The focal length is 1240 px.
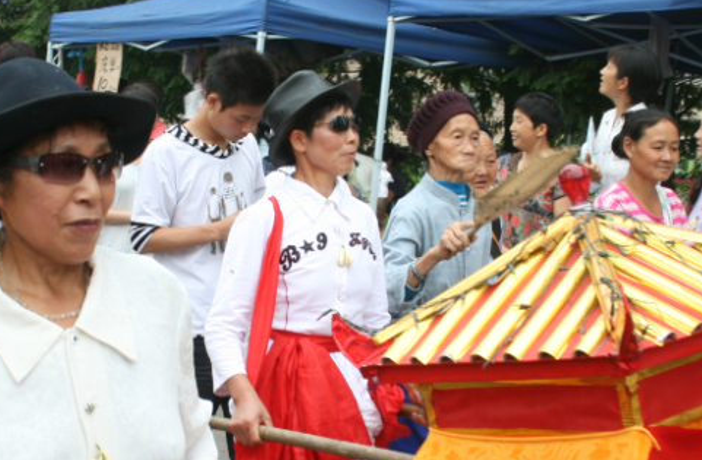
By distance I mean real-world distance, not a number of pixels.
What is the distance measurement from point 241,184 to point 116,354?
2.78 m

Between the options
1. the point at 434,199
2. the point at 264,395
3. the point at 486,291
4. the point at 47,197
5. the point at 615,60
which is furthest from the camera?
the point at 615,60

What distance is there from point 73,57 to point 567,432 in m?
14.5

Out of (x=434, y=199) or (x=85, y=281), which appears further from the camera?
(x=434, y=199)

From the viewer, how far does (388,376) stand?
2768mm

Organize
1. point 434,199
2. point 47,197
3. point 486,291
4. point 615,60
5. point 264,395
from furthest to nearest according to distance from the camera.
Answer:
1. point 615,60
2. point 434,199
3. point 264,395
4. point 486,291
5. point 47,197

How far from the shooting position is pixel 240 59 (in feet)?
14.7

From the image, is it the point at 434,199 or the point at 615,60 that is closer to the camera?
the point at 434,199

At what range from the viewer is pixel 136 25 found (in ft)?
39.0

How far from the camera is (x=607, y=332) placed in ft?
8.05

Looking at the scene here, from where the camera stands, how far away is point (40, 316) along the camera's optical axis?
6.71 ft

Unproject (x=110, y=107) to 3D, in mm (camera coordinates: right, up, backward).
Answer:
(-399, 202, -2049)

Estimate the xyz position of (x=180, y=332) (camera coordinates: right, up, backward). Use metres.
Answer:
(-0.31, -0.19, -2.24)

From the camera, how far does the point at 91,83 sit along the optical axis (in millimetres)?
13748

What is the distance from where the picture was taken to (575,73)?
1177cm

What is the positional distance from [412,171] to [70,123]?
12606 mm

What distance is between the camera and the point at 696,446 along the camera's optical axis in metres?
2.89

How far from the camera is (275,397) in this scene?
12.2ft

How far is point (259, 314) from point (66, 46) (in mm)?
9929

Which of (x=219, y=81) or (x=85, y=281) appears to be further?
(x=219, y=81)

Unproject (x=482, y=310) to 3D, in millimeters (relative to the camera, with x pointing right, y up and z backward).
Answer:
(289, -179, -2759)

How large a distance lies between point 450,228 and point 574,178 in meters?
0.48

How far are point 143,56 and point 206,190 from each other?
1229 cm
